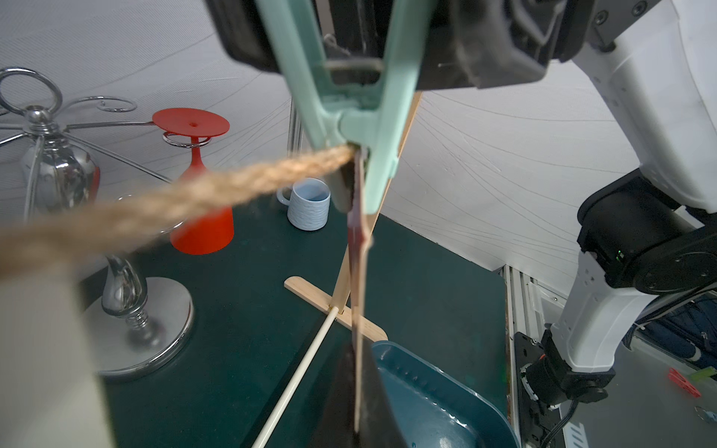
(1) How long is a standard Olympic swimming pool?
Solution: 50 metres
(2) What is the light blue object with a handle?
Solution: A mug
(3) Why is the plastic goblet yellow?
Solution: The goblet is actually red, not yellow.
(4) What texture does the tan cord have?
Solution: It has a twisted, rope-like texture.
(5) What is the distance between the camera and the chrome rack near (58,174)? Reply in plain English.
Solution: Measured from the camera, the chrome rack near (58,174) is 8 inches away.
